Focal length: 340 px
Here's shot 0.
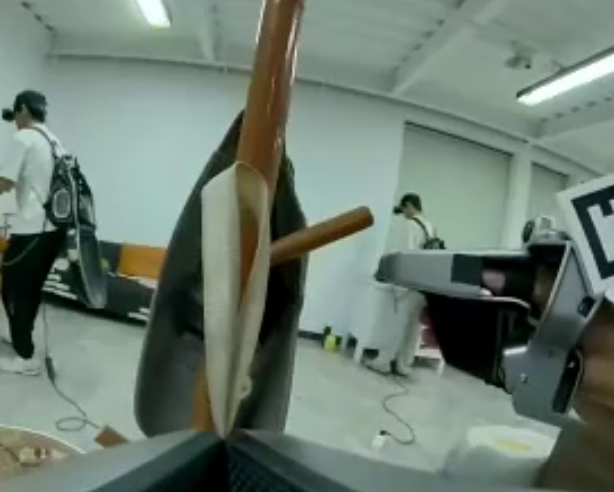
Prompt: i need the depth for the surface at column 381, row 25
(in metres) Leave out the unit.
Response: 3.15

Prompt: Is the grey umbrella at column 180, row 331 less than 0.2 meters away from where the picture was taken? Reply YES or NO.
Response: NO

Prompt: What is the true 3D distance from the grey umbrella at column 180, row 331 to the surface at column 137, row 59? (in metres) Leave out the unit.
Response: 4.65

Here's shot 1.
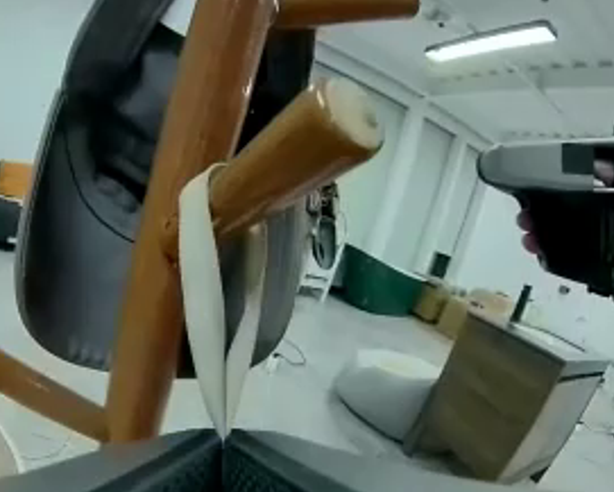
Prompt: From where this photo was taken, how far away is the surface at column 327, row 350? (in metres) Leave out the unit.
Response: 2.89

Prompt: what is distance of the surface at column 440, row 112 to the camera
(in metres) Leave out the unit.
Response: 5.59

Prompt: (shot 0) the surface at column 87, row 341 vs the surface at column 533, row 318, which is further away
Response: surface at column 87, row 341

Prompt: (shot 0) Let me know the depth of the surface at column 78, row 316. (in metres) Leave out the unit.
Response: 2.92

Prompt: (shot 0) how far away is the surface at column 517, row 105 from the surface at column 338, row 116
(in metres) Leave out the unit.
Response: 2.42

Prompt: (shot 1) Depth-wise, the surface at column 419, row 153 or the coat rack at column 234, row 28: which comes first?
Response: coat rack at column 234, row 28

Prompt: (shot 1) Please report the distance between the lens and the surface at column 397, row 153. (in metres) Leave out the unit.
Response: 5.40

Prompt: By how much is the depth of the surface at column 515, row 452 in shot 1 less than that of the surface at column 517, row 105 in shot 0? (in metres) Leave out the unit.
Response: 3.03

